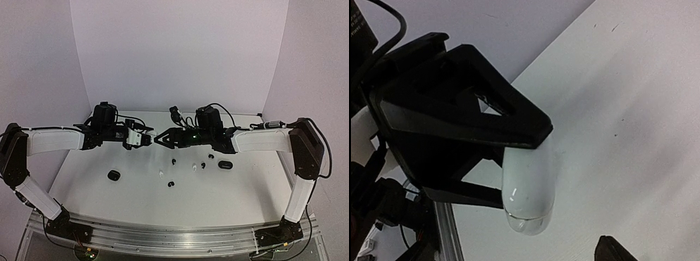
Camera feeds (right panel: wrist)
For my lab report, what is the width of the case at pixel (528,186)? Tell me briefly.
The estimated width of the case at pixel (528,186) is 2.2 cm.
